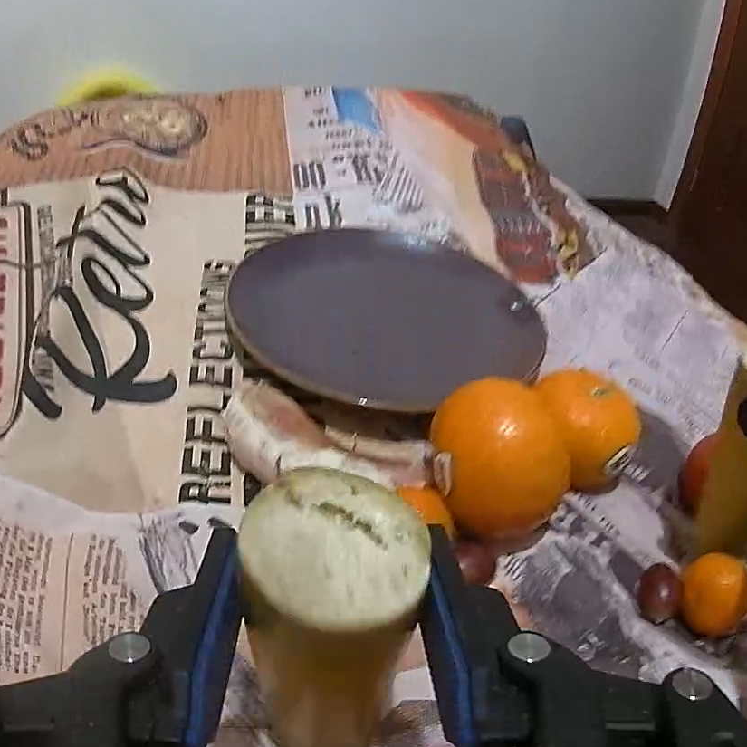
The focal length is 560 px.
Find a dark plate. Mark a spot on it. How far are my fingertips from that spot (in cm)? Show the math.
Where the fingertips would meet: at (331, 544), depth: about 13.1 cm
Dark plate: at (358, 316), depth: about 33.9 cm
Forward = object depth - fingertip depth = 33.9 - 13.1 = 20.8 cm
Right of the fingertips: about 1.6 cm
Down from the fingertips: about -8.6 cm
Total distance = sqrt(forward^2 + right^2 + down^2) = sqrt(20.8^2 + 1.6^2 + (-8.6)^2) = 22.6 cm
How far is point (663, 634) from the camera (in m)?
0.191
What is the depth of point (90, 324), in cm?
31.4
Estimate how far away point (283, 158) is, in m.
0.528
